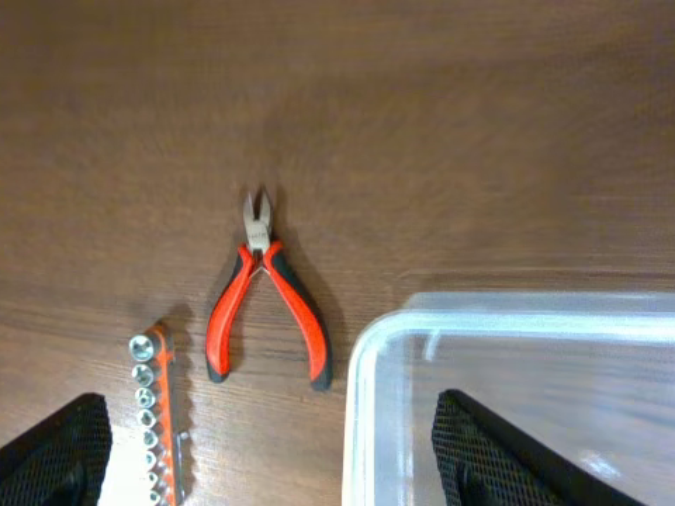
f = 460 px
<question>Does the orange socket strip located at (169, 437) appear on the left or right relative to the tool tip?</question>
<answer>left</answer>
<question>Please say distance from gripper finger tip until the container located at (594, 366). No need to be exact.</question>
<answer>7 inches</answer>
<question>In the camera's picture, would you move the gripper up or down to point at the orange socket strip located at (169, 437)?</question>
<answer>down</answer>
